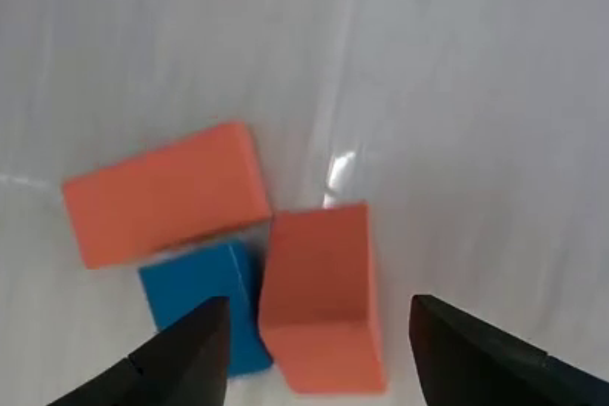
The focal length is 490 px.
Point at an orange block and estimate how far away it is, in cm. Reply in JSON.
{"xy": [322, 317], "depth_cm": 11.6}
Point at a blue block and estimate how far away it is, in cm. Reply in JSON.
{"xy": [197, 279], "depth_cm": 13.0}
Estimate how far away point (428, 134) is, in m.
0.139
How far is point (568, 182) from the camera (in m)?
0.132
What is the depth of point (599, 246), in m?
0.132
